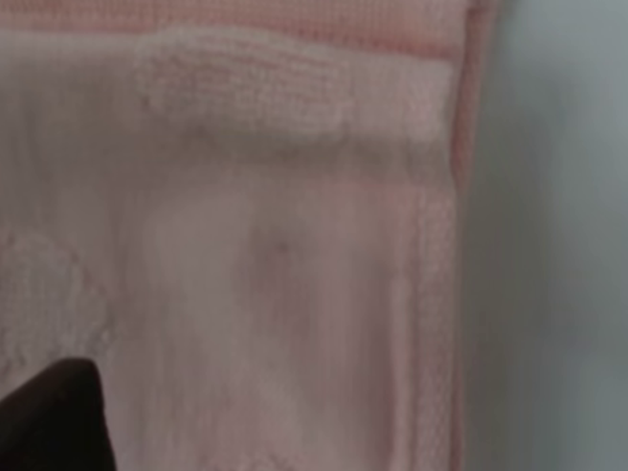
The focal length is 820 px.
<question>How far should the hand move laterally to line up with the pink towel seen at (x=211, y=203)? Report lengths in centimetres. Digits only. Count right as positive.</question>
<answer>-4.2</answer>
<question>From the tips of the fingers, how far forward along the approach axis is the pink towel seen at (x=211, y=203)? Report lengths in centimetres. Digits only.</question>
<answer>6.9</answer>
